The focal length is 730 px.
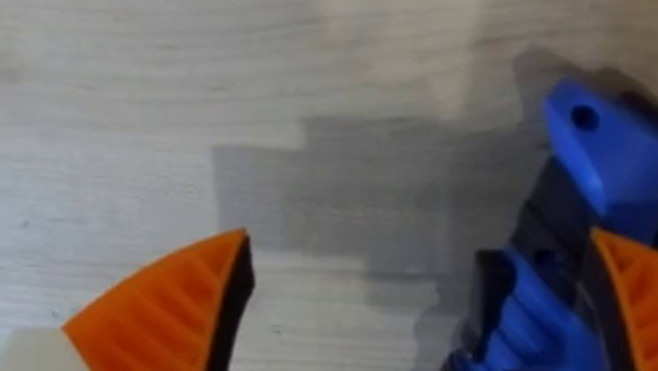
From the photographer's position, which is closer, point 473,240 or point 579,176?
point 579,176

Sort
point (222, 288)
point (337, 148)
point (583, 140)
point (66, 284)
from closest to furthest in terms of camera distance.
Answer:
point (222, 288) → point (583, 140) → point (337, 148) → point (66, 284)

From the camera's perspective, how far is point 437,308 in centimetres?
24.3

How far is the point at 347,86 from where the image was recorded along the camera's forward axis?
0.216 meters

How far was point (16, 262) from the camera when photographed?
0.258 metres

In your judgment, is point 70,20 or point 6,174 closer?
point 70,20

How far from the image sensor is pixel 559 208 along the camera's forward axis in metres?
0.192

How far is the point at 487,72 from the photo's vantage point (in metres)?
0.208

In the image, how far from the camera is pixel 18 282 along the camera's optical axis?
0.858 ft

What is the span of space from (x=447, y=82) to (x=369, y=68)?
2.3cm

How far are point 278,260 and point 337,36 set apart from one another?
0.252 feet

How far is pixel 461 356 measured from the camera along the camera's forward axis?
218 mm

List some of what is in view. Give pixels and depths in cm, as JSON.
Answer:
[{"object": "screwdriver", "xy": [557, 334], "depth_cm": 19.9}]

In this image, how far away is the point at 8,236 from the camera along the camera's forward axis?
254 millimetres

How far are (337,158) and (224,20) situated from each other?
5.1 centimetres

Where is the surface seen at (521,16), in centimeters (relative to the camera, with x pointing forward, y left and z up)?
(20.1, -5.3, 4.6)

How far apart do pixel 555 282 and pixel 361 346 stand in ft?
0.269

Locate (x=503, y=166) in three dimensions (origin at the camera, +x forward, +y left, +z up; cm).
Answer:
(21.8, -5.3, 0.6)
